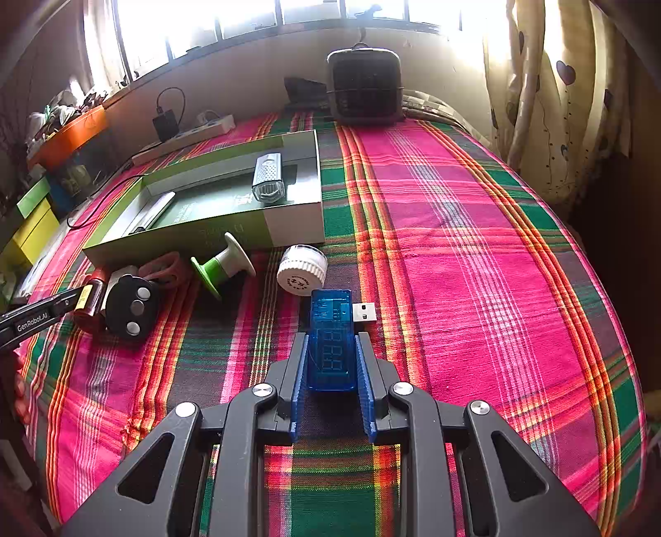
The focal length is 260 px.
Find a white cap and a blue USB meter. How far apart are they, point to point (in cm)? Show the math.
White cap: at (301, 271), depth ≈ 13.6 cm
Blue USB meter: at (331, 313), depth ≈ 12.7 cm
Offset in the image plane ≈ 2.7 cm
Depth offset = 13.6 − 12.7 = 0.9 cm
Straight-line distance = √(offset in the image plane² + depth offset²) = √(2.7² + 0.9²) = 2.8 cm
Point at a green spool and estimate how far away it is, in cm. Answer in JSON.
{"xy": [223, 269], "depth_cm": 14.7}
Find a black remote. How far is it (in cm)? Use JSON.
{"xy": [132, 305], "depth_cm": 13.7}
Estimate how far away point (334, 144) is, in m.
0.304
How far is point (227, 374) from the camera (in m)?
0.124
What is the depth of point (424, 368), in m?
0.117
